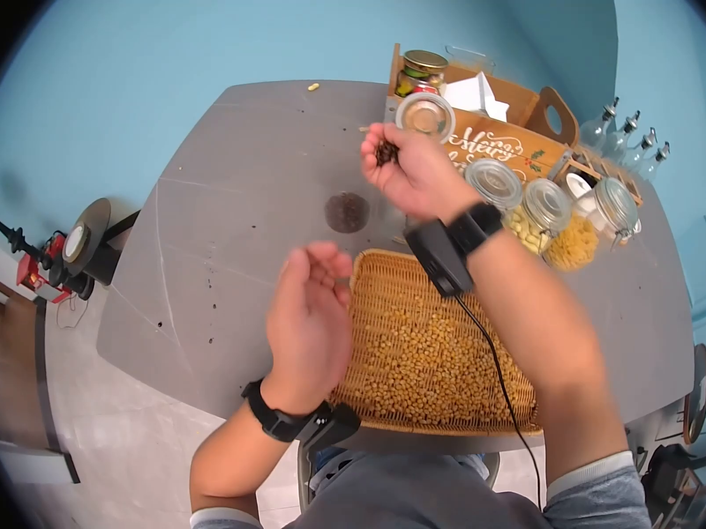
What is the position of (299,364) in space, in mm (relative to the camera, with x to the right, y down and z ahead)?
(-41, 75, 193)

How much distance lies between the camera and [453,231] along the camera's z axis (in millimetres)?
227

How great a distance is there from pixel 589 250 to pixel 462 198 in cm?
36.4

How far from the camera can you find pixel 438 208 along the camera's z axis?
23.8 cm

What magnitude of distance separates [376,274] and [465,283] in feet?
0.726

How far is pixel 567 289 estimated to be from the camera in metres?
0.180

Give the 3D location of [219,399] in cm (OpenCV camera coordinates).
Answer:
(-21.1, 20.5, 34.5)

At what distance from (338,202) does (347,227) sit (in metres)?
0.048

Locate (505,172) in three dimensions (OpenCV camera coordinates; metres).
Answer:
(0.227, -0.141, 0.344)

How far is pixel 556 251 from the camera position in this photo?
0.398 m

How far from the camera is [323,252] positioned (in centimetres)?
22.5

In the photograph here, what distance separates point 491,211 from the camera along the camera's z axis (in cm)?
21.6

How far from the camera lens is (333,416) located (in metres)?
0.220

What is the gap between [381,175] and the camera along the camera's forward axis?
0.938 feet

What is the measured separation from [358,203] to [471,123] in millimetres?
244

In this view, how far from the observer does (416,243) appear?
21.6 centimetres

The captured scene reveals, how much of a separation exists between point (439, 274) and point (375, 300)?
0.659 feet

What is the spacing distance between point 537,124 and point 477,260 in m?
0.500
